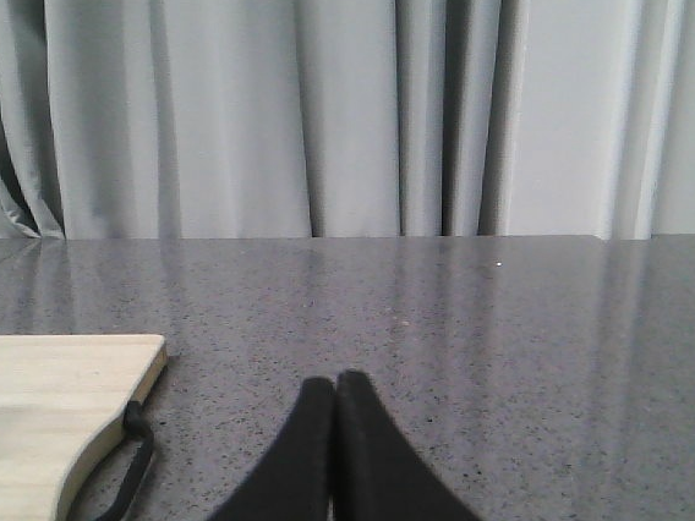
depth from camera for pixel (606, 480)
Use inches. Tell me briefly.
The camera sees pixel (606, 480) at a depth of 11.4 inches.
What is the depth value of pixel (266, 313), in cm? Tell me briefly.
The z-distance from the camera to pixel (266, 313) is 48.6 centimetres.
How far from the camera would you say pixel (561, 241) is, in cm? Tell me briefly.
In this image, the depth of pixel (561, 241) is roughly 72.2 centimetres.
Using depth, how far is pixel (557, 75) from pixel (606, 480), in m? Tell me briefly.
The estimated distance from pixel (606, 480) to pixel (557, 75) is 0.530 metres.
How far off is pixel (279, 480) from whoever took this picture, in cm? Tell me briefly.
The distance from the camera to pixel (279, 480) is 7.8 centimetres.
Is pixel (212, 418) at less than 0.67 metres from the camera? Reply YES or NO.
YES
